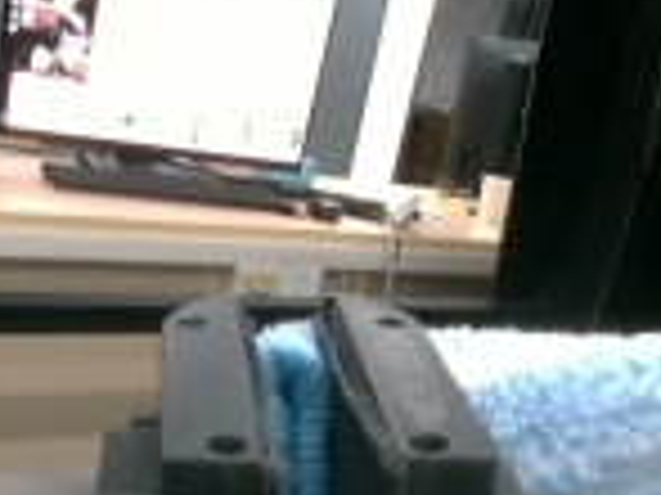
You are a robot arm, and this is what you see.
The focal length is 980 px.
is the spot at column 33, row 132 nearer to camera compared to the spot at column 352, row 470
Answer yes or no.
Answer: no
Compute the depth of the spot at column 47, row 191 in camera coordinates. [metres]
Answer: 1.48 metres
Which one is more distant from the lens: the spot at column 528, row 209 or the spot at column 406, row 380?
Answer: the spot at column 528, row 209
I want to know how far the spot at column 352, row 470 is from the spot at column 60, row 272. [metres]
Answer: 1.32 metres
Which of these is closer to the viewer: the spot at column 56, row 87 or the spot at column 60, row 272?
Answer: the spot at column 60, row 272
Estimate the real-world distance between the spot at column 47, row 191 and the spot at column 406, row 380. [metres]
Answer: 1.47 metres
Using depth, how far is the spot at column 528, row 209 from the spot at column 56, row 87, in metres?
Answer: 0.81 metres
